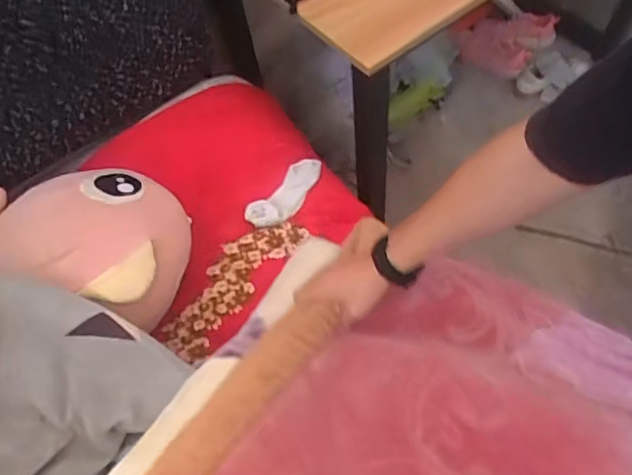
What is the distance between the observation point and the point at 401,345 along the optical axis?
0.698 meters

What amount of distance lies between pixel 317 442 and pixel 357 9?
2.479 feet

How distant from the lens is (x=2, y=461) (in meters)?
0.645

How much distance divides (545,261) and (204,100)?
3.273 ft

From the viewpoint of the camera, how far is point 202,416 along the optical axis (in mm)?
557

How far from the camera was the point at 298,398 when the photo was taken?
617 mm

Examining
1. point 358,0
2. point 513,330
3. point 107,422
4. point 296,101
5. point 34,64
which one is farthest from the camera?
point 296,101

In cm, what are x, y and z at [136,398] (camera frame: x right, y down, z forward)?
(-21.0, 18.9, 65.8)

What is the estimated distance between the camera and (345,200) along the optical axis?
101.3cm

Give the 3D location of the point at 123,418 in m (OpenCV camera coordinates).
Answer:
(-0.226, 0.212, 0.660)

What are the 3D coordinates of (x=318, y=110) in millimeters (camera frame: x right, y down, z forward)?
(7, -365, 1615)

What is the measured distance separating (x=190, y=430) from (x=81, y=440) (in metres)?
0.223

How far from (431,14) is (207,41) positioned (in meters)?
0.421

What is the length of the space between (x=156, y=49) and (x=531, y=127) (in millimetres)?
708

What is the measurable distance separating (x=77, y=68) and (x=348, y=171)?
1014 mm

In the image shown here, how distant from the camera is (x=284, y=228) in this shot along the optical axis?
0.976 metres

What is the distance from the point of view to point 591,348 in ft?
2.320

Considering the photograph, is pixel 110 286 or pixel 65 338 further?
pixel 110 286

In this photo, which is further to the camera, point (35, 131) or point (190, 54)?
point (190, 54)

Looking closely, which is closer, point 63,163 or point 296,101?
point 63,163

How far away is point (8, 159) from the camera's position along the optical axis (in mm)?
913

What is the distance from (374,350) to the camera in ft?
2.253

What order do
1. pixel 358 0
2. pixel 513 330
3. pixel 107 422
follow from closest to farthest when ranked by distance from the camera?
pixel 107 422 → pixel 513 330 → pixel 358 0
